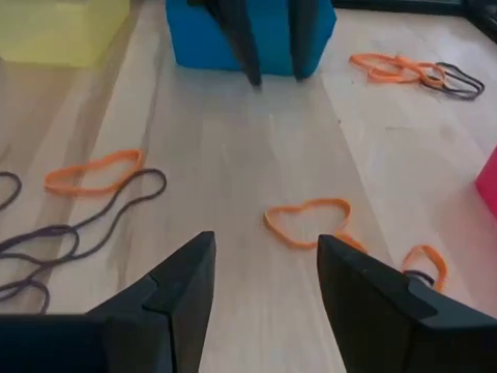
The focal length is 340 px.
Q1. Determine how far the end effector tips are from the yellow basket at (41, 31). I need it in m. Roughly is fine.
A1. 0.36 m

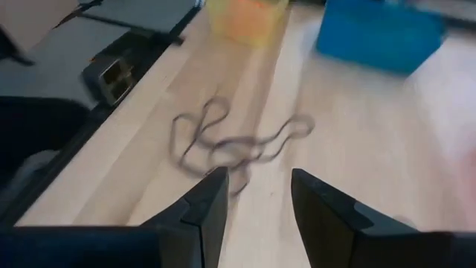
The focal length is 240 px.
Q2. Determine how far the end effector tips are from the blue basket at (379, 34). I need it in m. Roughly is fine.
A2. 0.38 m

